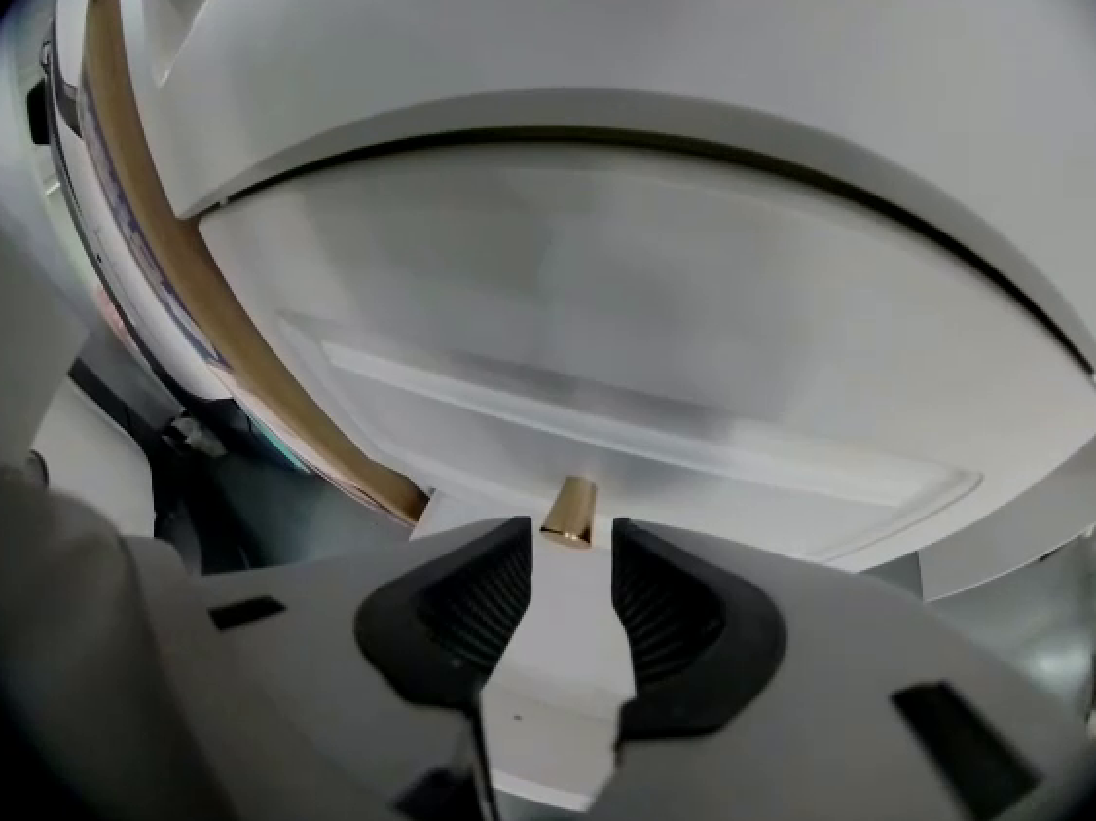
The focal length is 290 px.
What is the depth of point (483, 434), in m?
0.120
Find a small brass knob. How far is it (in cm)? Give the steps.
Pixel: (571, 508)
Edge pixels: (565, 544), (574, 474)
Span in pixels = sqrt((574 - 565)^2 + (544 - 474)^2) = 71 px
Real span ≈ 2.8 cm
Depth = focal length * real span / span in pixels = 290 * 2.8 / 71 = 11.4 cm
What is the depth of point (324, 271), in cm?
8.3
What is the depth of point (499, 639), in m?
0.076
